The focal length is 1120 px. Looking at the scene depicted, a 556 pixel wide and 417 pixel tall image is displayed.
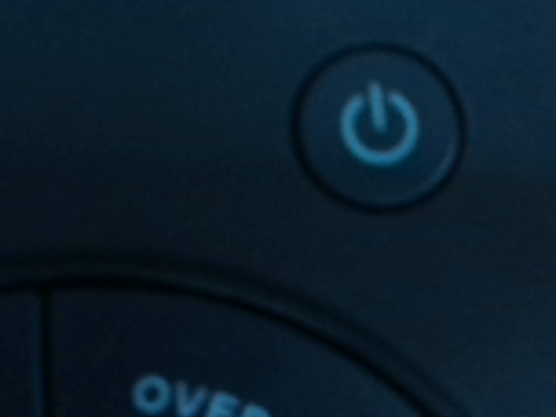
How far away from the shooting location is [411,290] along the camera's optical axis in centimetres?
7.8

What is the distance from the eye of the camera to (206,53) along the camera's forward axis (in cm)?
8.0

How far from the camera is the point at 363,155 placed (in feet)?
0.26

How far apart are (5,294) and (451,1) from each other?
0.124ft

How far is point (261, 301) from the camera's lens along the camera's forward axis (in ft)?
0.25

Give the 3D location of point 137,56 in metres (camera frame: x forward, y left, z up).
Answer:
(0.080, 0.010, 0.011)

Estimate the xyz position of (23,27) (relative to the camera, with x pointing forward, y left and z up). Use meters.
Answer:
(0.079, 0.018, 0.013)

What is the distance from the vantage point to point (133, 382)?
0.07 m

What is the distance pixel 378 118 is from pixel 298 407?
2.1 cm

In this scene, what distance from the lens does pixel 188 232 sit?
0.254 ft

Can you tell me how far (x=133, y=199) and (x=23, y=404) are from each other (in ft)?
0.05

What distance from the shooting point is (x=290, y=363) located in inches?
2.95

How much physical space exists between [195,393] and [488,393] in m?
0.02

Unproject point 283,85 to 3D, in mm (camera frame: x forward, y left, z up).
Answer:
(80, 0, 9)

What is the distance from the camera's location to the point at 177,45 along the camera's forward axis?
80 mm

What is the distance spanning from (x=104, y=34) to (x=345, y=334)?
27 millimetres

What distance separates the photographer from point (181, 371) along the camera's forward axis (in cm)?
7.4

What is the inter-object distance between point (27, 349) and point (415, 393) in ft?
0.08
